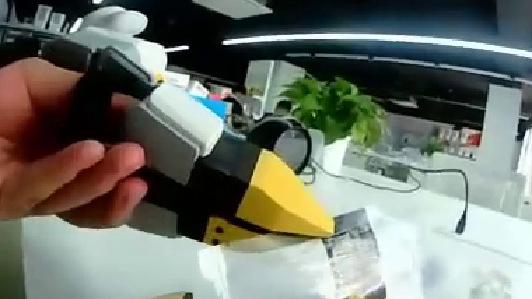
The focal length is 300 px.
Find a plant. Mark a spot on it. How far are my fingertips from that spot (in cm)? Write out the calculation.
Where the fingertips would meet: pixel (304, 276), depth: about 12.8 cm
Plant: pixel (335, 108), depth: about 89.6 cm
Ahead = object depth - fingertip depth = 89.6 - 12.8 = 76.8 cm
Right of the fingertips: about 16.0 cm
Down from the fingertips: about -20.2 cm
Distance = sqrt(ahead^2 + right^2 + down^2) = sqrt(76.8^2 + 16.0^2 + (-20.2)^2) = 81.0 cm
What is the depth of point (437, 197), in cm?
86.1
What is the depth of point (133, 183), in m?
0.112
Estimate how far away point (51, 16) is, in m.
3.657
